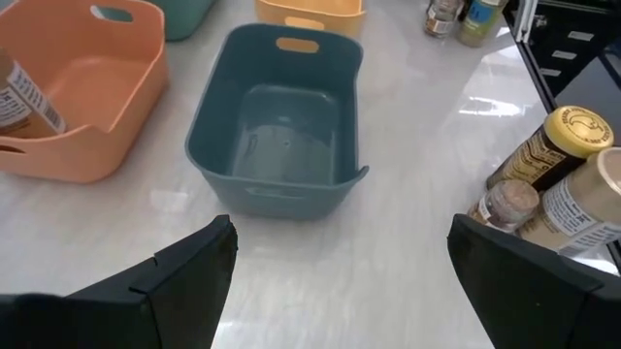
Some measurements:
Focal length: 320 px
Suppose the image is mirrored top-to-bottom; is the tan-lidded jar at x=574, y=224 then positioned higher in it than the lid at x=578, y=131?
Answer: Yes
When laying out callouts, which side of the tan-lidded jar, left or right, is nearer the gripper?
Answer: Left
